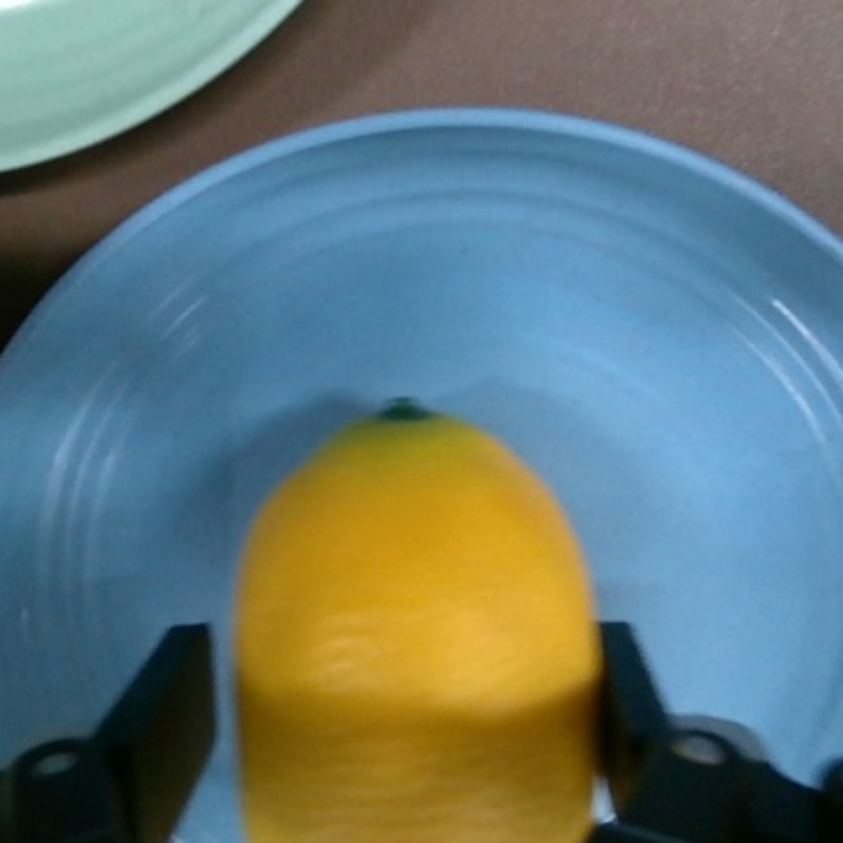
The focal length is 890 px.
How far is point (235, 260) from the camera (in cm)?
15.9
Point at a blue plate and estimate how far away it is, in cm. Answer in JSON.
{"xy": [752, 398], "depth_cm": 16.3}
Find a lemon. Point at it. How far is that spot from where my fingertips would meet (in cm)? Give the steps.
Where the fingertips would meet: pixel (399, 658), depth ~ 16.4 cm
Lemon: pixel (414, 642), depth ~ 12.2 cm
Forward = object depth - fingertip depth = 12.2 - 16.4 = -4.2 cm
Right of the fingertips ~ 0.5 cm
Down from the fingertips ~ -1.7 cm
Total distance = sqrt(forward**2 + right**2 + down**2) = sqrt((-4.2)**2 + 0.5**2 + (-1.7)**2) = 4.6 cm
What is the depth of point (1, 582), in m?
0.169
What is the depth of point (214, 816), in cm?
18.5
